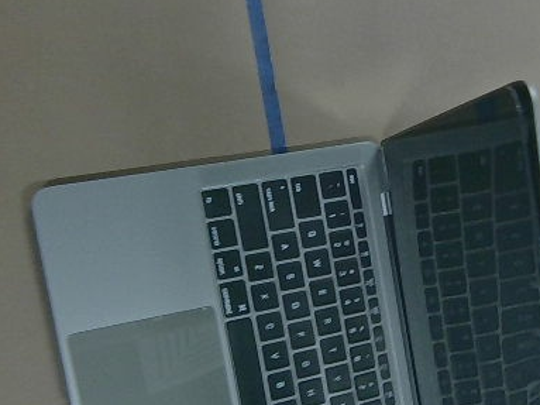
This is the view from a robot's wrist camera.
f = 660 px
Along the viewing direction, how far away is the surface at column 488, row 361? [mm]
304 mm
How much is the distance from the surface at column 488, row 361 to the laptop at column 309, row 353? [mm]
139 mm
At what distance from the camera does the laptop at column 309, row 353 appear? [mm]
416 mm
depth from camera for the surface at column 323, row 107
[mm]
429 mm
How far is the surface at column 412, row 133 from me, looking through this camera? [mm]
355 mm
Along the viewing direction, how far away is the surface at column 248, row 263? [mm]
411 mm
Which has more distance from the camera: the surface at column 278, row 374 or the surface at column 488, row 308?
The surface at column 278, row 374
